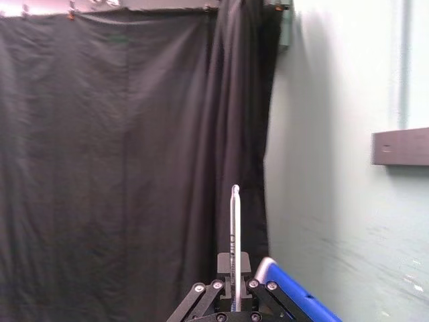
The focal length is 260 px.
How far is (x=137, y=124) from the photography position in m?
1.23

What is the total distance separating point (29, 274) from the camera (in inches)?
50.98

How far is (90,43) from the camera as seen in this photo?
1.27 metres

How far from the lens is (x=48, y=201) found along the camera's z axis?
1.29 meters

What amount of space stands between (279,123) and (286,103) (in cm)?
11.0

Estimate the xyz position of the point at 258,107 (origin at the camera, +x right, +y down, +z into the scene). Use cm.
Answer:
(16.8, -23.3, 105.7)

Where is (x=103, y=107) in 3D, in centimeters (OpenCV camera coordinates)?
(-54.2, -27.5, 125.5)

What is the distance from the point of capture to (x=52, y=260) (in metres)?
1.28

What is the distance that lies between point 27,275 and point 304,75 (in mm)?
1618

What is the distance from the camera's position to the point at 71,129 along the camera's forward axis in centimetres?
127.5

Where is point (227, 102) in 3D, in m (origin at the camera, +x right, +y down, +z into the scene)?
(0.039, -0.235, 0.985)

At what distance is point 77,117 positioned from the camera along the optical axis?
4.174 feet

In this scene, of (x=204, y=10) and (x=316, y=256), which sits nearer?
(x=316, y=256)

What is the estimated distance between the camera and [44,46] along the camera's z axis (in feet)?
4.27

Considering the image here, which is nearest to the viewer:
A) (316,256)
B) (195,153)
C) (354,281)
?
(354,281)

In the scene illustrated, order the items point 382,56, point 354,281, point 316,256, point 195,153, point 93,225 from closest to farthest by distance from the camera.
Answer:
point 382,56
point 354,281
point 316,256
point 195,153
point 93,225

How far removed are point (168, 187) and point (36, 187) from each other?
2.252ft

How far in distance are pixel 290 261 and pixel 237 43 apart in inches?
36.89

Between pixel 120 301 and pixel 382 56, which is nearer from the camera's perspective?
pixel 382 56

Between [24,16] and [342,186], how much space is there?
166.4cm

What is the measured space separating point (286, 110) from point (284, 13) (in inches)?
17.95

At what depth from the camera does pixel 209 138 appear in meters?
1.07
